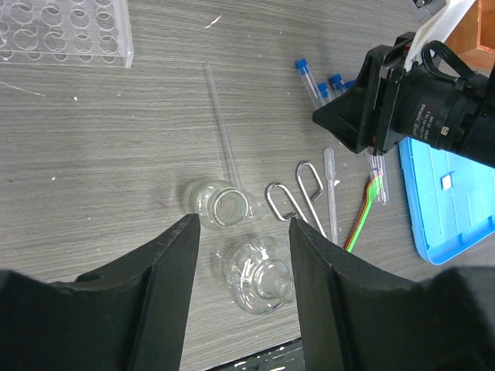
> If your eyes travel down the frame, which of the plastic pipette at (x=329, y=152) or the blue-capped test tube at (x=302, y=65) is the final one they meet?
the plastic pipette
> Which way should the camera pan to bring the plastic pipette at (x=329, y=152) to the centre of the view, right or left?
right
